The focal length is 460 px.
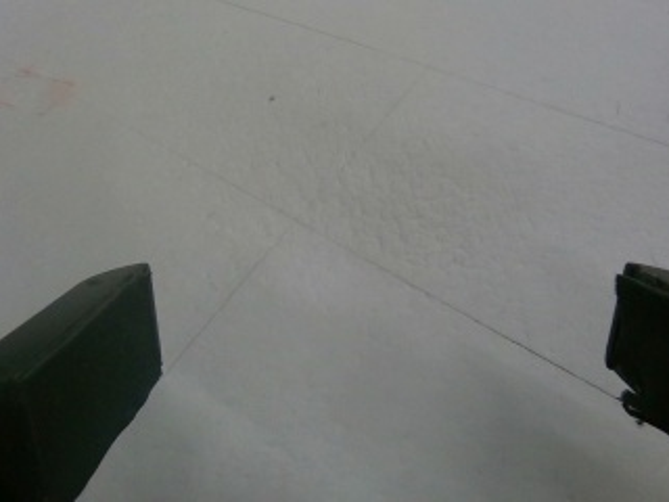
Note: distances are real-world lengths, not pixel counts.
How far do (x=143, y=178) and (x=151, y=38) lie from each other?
0.097 meters

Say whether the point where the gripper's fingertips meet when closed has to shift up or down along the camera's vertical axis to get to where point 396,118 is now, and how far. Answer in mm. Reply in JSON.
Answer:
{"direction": "up", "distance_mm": 61}

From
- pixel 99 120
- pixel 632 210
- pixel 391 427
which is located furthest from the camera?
pixel 99 120

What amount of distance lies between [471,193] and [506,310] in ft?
0.148

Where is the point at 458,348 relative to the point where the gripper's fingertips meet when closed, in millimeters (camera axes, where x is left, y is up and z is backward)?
(-27, -23, -23)

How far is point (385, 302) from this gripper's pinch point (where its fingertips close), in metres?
0.036

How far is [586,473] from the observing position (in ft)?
0.378

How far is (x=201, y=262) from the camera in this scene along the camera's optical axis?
0.164 meters

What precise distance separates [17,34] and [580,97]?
299 millimetres

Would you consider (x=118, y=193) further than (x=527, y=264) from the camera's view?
Yes

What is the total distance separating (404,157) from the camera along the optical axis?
174 mm

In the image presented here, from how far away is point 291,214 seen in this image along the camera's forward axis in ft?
0.554

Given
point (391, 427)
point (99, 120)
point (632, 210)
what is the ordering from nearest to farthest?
point (391, 427) → point (632, 210) → point (99, 120)

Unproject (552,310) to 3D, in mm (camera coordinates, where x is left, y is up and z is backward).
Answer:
(-67, -18, -137)

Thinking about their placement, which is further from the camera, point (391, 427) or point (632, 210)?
point (632, 210)

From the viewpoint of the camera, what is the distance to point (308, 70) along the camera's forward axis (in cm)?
20.8

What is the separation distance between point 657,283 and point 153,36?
0.252 meters

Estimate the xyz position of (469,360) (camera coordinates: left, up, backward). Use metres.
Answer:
(-0.040, -0.032, -0.133)

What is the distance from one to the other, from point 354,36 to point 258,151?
7.8cm

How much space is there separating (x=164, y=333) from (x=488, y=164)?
129mm

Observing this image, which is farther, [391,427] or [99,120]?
[99,120]

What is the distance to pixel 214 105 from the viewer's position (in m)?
0.205

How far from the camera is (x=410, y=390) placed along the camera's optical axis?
132 mm

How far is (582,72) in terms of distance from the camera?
0.183 m

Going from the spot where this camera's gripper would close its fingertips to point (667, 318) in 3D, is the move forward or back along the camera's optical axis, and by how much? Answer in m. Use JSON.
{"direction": "back", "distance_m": 0.038}

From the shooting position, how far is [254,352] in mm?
145

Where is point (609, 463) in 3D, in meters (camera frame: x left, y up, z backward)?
(-0.071, -0.055, -0.116)
